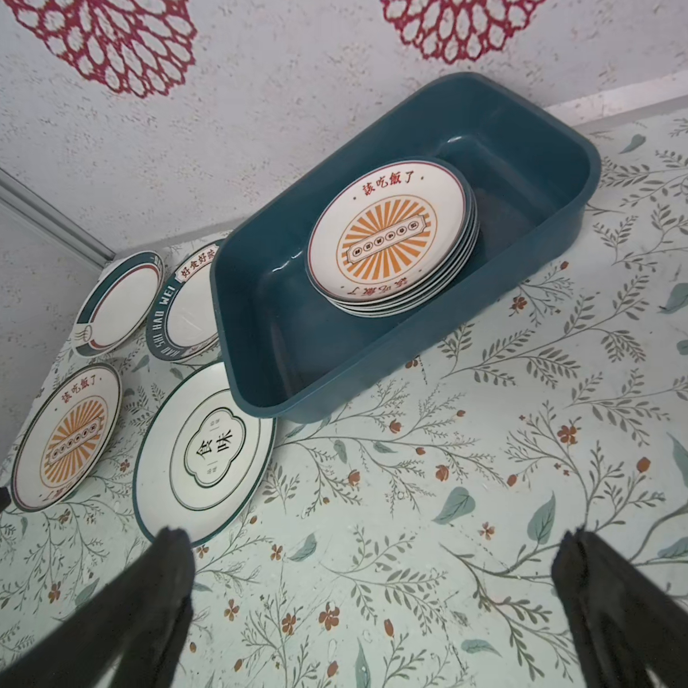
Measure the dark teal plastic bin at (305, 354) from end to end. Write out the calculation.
True size ≈ 34.9 cm
Endpoints: (226, 363), (558, 121)
Size in pixels = √((558 − 226)² + (363 − 121)²) = 411 px
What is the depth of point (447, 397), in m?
0.330
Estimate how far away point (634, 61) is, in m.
0.390
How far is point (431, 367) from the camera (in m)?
0.349
